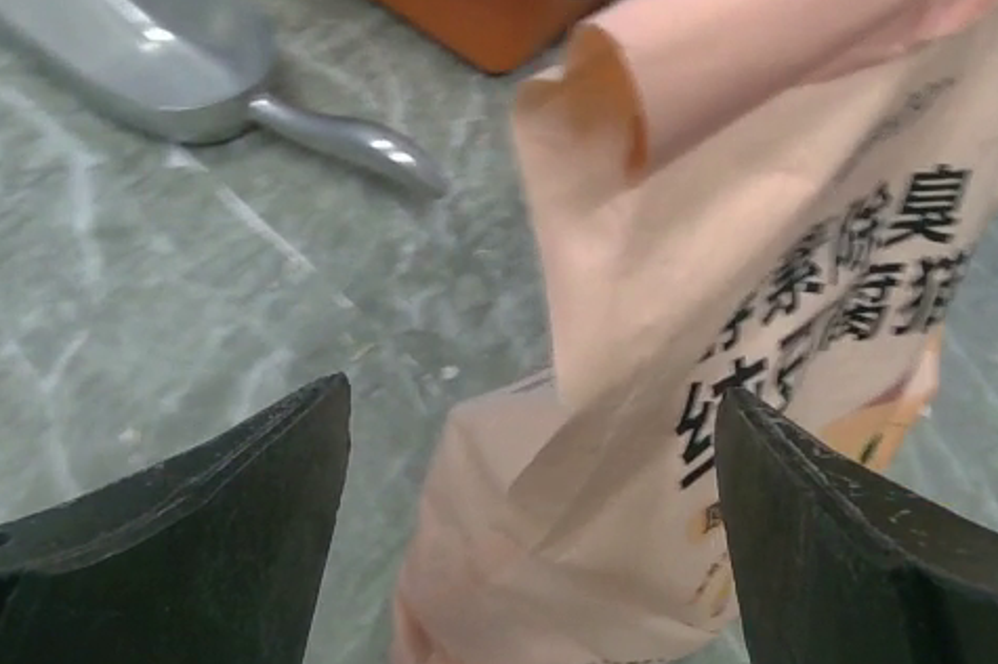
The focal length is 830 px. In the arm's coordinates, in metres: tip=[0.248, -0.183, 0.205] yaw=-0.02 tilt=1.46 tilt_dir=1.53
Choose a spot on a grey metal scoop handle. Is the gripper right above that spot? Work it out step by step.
Grey metal scoop handle: pixel (364, 143)
Where the gripper would land: (531, 403)
Error right in the picture ≈ -0.050 m
Error up in the picture ≈ 0.185 m
Picture right, in the arm's axes = (cos(yaw), sin(yaw)) = (cos(-0.02), sin(-0.02)) = (1.000, -0.020)
Picture up, in the arm's axes = (-sin(yaw), cos(yaw)) = (0.020, 1.000)
Move = error right · picture right + error up · picture up = -0.050 · (1.000, -0.020) + 0.185 · (0.020, 1.000) = (-0.046, 0.186) m
New position = tip + move = (0.248, -0.183) + (-0.046, 0.186) = (0.202, 0.003) m
Distance to move = √((-0.046)² + 0.186²) = 0.192 m
Lined up (within 0.02 m)? 0.192 ≥ 0.02, so no
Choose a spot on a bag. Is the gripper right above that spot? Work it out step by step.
Bag: pixel (770, 152)
Where the gripper would land: (531, 403)
Error right in the picture ≈ 0.022 m
Error up in the picture ≈ 0.017 m
Picture right, in the arm's axes = (cos(yaw), sin(yaw)) = (cos(-0.02), sin(-0.02)) = (1.000, -0.020)
Picture up, in the arm's axes = (-sin(yaw), cos(yaw)) = (0.020, 1.000)
Move = error right · picture right + error up · picture up = 0.022 · (1.000, -0.020) + 0.017 · (0.020, 1.000) = (0.022, 0.017) m
New position = tip + move = (0.248, -0.183) + (0.022, 0.017) = (0.270, -0.166) m
Distance to move = √(0.022² + 0.017²) = 0.028 m
Lined up (within 0.02 m)? 0.028 ≥ 0.02, so no
